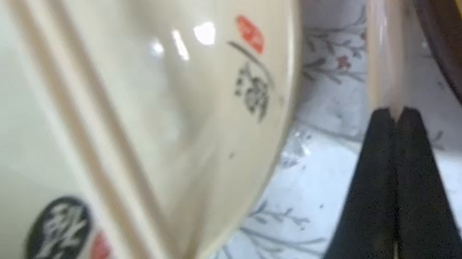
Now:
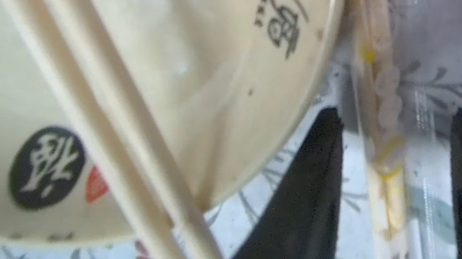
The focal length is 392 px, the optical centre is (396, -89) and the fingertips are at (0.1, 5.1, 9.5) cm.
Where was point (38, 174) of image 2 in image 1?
[50, 242]
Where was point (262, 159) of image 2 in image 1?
[239, 216]
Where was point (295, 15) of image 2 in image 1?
[265, 85]
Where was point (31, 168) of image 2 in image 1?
[44, 237]
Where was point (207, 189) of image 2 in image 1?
[193, 247]
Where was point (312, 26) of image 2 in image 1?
[276, 94]
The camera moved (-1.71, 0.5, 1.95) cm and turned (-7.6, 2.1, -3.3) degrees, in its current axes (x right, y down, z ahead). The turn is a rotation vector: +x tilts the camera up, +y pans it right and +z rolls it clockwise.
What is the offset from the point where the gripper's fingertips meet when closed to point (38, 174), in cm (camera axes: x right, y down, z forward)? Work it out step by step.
Same point in image 1: (50, 242)
Lens distortion: small, but non-square pixels can throw off triangulation
Estimated depth ≈ 9.6 cm
Right of the camera ≈ -8.8 cm
Down from the camera ≈ 6.1 cm
Offset = (right, down, depth) − fingertips = (-8.8, 6.1, 9.6) − (0.1, 5.1, 9.5) = (-8.9, 1.0, 0.1) cm
Would closing now pinch that exact spot? no
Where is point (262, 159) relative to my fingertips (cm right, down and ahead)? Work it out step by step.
Same point in image 1: (239, 216)
Lens distortion: small
Without the rotation = (239, 216) rotated by (7.6, -2.1, 3.3) degrees = (222, 135)
Shift in x = 222 − 262 = -40 px
Pixels from centre = 222 − 396 = -174 px
Depth = (focal length × move right − pixels from centre × move ahead) / shift = (392 × (-1.71) − (-174) × 1.95) / (-40) = (-670.32 − (-339.3)) / (-40) = -331.02 / (-40) = 8.3 cm
Right of the camera ≈ -2.8 cm
Down from the camera ≈ 4.9 cm
Offset = (right, down, depth) − fingertips = (-2.8, 4.9, 8.3) − (0.1, 5.1, 9.5) = (-2.9, -0.2, -1.2) cm
Would closing now pinch that exact spot? maybe
